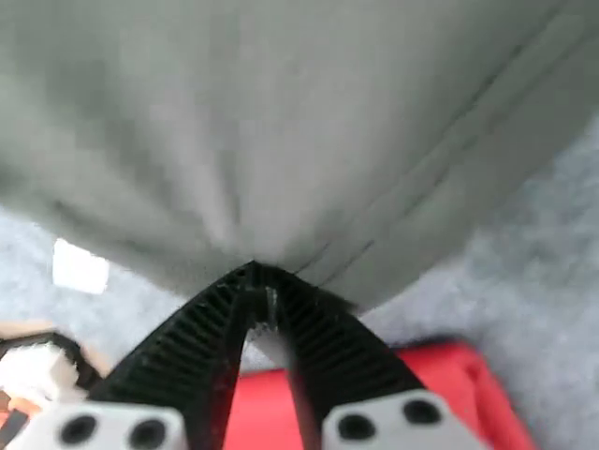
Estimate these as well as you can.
Find the distance between the red shirt at pixel (271, 403) and point (489, 423). Measure in inches. Tell me briefly. Roughly 3.3 inches.
Estimate depth: the red shirt at pixel (271, 403). Measure in inches. Tell me briefly. Approximately 7.0 inches.
Say whether point (412, 272) is located less than 2 inches from the camera that shot this. Answer yes or no. No.
I want to know how far point (569, 333) is from the camera. Measure in inches. Tell me briefly. 4.9 inches or so.
Distance of point (412, 272) relative to point (249, 239)? Measure in inches. Tell me briefly. Just about 1.9 inches.
What is the depth value of point (192, 388)? Measure in inches. Tell me briefly. About 3.3 inches.
